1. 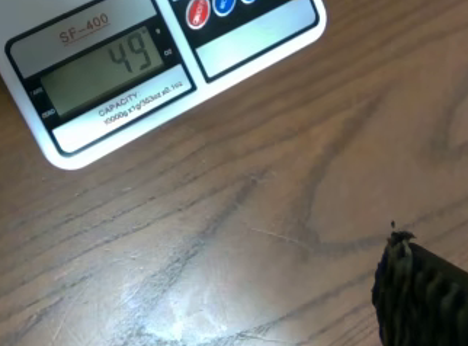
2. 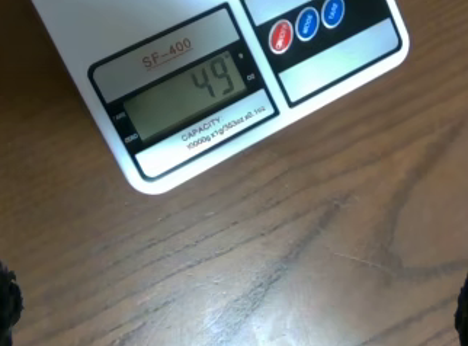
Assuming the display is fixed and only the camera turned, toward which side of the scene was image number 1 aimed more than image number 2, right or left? Right
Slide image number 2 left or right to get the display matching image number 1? Left
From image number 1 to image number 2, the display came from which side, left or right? Left
